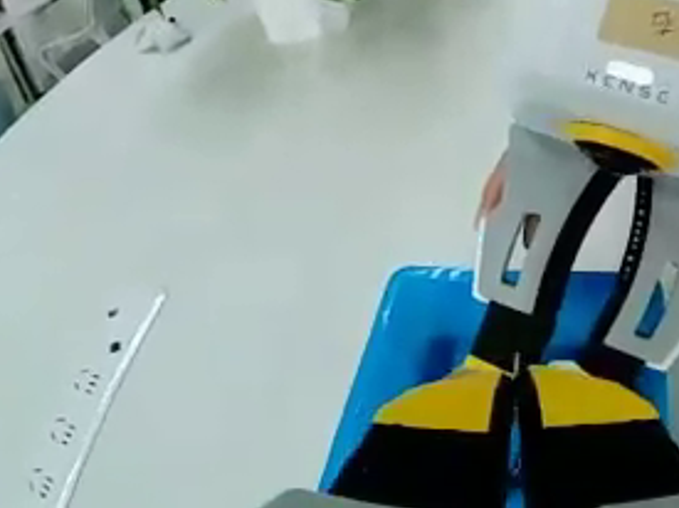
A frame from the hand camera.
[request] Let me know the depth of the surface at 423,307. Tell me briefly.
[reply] Roughly 9.7 in from the viewpoint.
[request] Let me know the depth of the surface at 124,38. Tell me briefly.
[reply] Roughly 36.4 in from the viewpoint.
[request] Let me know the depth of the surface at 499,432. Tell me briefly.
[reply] Roughly 3.6 in from the viewpoint.
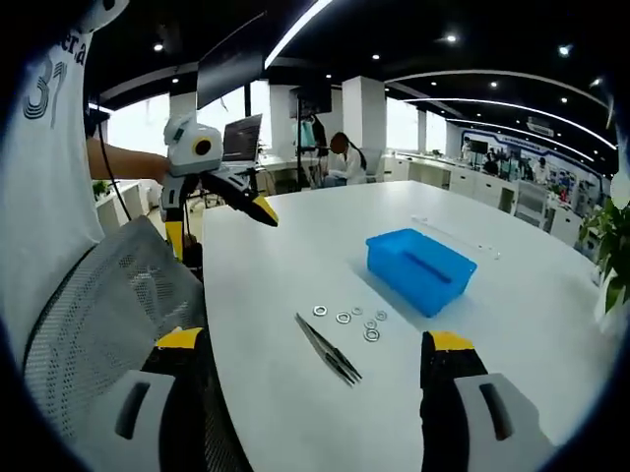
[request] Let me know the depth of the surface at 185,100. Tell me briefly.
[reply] Roughly 110.4 in from the viewpoint.
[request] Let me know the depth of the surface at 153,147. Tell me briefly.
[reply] Roughly 114.9 in from the viewpoint.
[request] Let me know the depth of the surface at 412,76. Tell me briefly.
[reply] Roughly 113.4 in from the viewpoint.
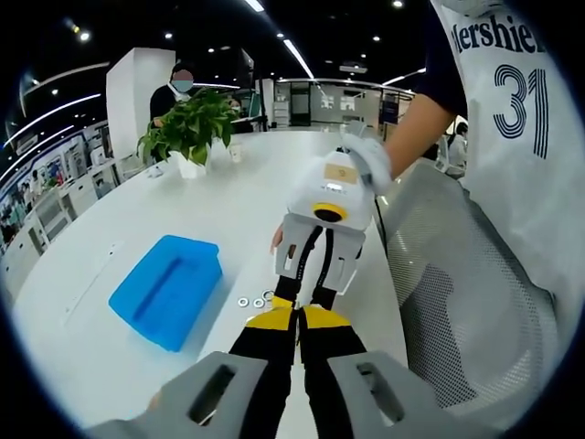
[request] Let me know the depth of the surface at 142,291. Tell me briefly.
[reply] Roughly 8.4 in from the viewpoint.
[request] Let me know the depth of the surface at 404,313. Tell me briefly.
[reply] Roughly 9.3 in from the viewpoint.
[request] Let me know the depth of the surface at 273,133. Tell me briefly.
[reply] Roughly 61.5 in from the viewpoint.
